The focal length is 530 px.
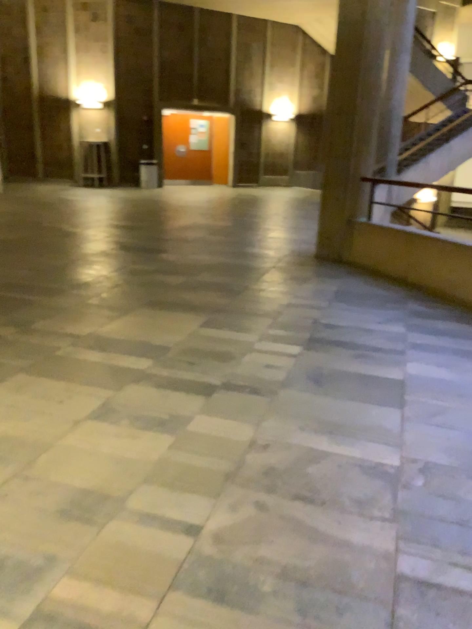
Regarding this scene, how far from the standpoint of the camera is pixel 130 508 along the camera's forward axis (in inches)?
70.7

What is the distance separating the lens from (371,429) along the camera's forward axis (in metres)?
2.35

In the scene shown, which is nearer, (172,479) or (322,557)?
(322,557)

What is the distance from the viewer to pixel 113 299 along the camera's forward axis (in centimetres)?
411

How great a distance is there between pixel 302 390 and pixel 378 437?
0.52 meters

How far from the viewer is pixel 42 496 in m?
1.85

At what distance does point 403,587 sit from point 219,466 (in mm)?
784

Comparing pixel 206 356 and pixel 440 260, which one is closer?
pixel 206 356

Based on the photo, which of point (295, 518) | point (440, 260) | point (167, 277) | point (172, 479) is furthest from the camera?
point (167, 277)

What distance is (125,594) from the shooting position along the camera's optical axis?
1445mm

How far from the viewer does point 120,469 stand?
2012mm

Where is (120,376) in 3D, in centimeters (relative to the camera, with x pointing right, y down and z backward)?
(-61, 36, -281)

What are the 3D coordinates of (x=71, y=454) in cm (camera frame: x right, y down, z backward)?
(-65, 58, -210)

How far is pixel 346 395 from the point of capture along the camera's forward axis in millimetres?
2670

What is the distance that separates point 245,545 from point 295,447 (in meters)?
0.62

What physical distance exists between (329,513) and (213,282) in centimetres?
307

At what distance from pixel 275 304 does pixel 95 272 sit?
1777mm

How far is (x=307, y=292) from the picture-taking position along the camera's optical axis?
4.53m

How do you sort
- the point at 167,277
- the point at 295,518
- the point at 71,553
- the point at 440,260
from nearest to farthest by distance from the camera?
the point at 71,553 → the point at 295,518 → the point at 440,260 → the point at 167,277

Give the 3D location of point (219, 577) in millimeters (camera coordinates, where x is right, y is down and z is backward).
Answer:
(-46, 773, -1512)

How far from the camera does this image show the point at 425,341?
136 inches

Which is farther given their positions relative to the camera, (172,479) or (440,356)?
(440,356)

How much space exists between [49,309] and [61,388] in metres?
1.35
